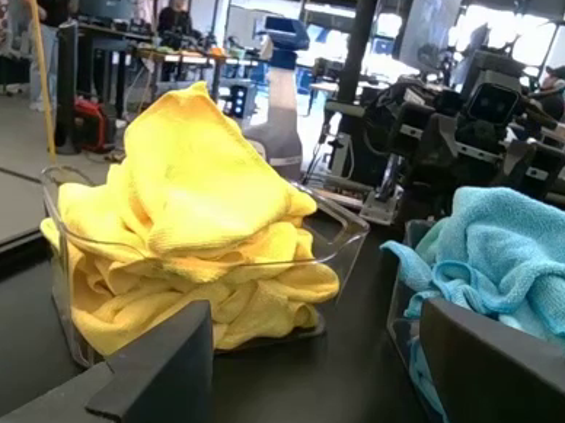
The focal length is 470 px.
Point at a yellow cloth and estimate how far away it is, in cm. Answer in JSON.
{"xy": [188, 223], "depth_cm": 29.9}
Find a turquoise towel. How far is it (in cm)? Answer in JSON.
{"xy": [538, 269], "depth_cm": 28.3}
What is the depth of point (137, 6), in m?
4.086
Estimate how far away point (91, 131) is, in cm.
393.3
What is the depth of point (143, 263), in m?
0.302
